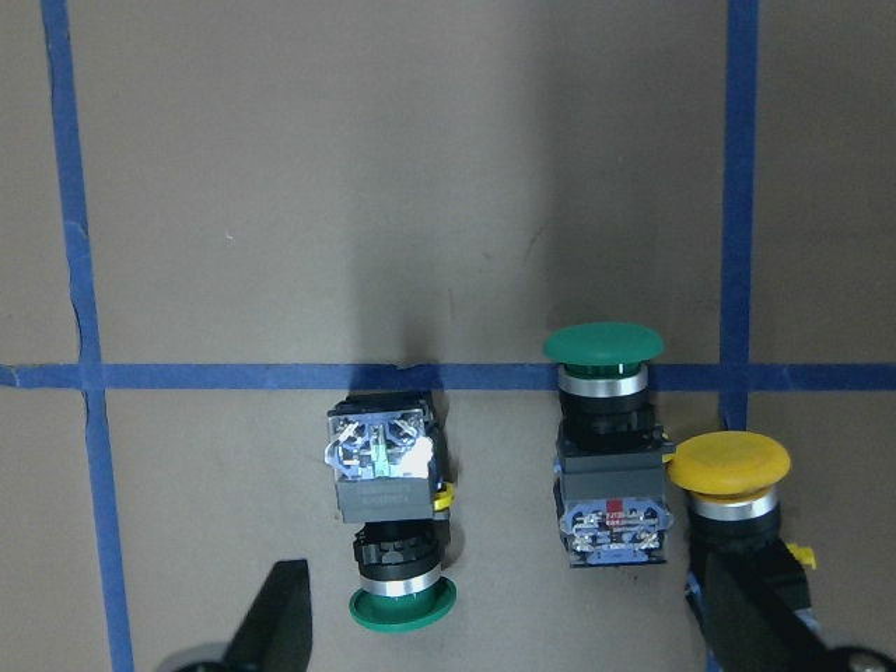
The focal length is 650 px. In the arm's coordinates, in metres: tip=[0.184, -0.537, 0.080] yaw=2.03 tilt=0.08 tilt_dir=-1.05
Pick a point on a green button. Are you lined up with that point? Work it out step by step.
Green button: at (598, 343)
Spot straight below the gripper: (503, 463)
Offset right in the picture ~ 0.031 m
Offset up in the picture ~ 0.049 m
Picture right, in the arm's axes = (cos(yaw), sin(yaw)) = (cos(2.03), sin(2.03)) = (-0.443, 0.896)
Picture up, in the arm's axes = (-sin(yaw), cos(yaw)) = (-0.896, -0.443)
Move = offset right * picture right + offset up * picture up = 0.031 * (-0.443, 0.896) + 0.049 * (-0.896, -0.443) = (-0.058, 0.006) m
Goal = tip + move = (0.184, -0.537) + (-0.058, 0.006) = (0.126, -0.531) m
Length of the move = sqrt((-0.058)**2 + 0.006**2) = 0.058 m
Lined up (within 0.02 m)? 0.058 >= 0.02, so no
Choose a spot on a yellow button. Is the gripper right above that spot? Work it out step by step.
Yellow button: at (717, 462)
Spot straight below the gripper: (503, 463)
Offset right in the picture ~ 0.070 m
Offset up in the picture ~ 0.009 m
Picture right, in the arm's axes = (cos(yaw), sin(yaw)) = (cos(2.03), sin(2.03)) = (-0.443, 0.896)
Picture up, in the arm's axes = (-sin(yaw), cos(yaw)) = (-0.896, -0.443)
Move = offset right * picture right + offset up * picture up = 0.070 * (-0.443, 0.896) + 0.009 * (-0.896, -0.443) = (-0.039, 0.059) m
Goal = tip + move = (0.184, -0.537) + (-0.039, 0.059) = (0.145, -0.478) m
Length of the move = sqrt((-0.039)**2 + 0.059**2) = 0.071 m
Lined up (within 0.02 m)? 0.071 >= 0.02, so no
